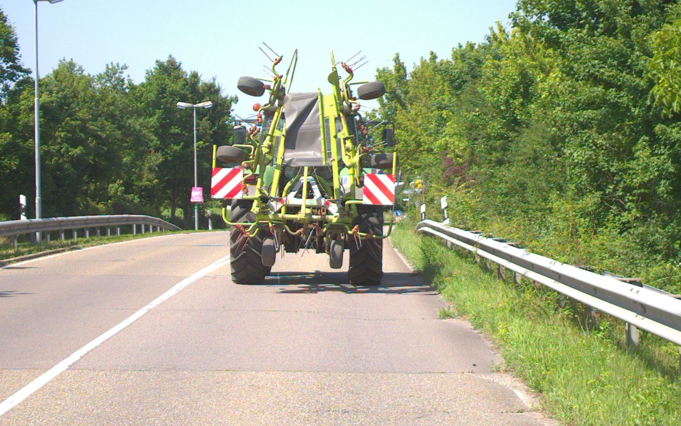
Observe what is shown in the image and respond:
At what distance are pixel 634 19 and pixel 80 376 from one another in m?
9.39

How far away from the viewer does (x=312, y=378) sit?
12.0m

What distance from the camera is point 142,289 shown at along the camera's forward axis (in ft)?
71.4

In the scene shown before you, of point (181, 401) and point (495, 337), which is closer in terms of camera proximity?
point (181, 401)

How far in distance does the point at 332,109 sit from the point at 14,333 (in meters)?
6.41

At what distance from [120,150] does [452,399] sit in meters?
61.4

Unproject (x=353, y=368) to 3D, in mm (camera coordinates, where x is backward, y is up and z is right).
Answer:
(-12643, -1293, 108)

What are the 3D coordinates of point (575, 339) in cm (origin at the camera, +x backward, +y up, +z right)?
(-1381, -115, 215)

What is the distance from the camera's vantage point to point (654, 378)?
11.0m

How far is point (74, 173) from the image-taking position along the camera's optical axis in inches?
2661

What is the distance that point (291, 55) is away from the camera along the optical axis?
2098 centimetres

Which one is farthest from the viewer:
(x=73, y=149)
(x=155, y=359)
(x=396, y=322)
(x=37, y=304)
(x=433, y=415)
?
(x=73, y=149)

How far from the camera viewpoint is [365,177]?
2079 cm

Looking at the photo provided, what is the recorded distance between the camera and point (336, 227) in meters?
22.6

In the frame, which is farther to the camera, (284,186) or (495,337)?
(284,186)

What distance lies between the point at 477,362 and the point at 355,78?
316 inches

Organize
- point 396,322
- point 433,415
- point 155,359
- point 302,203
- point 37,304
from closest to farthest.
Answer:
point 433,415 < point 155,359 < point 396,322 < point 37,304 < point 302,203

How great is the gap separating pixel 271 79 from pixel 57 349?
26.4 ft

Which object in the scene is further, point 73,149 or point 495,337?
point 73,149

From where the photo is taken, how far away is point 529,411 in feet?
33.9

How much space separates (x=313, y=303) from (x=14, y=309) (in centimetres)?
391

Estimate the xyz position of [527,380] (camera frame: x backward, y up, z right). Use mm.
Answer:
(-11816, -1301, 1466)

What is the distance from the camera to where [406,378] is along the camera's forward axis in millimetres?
12136
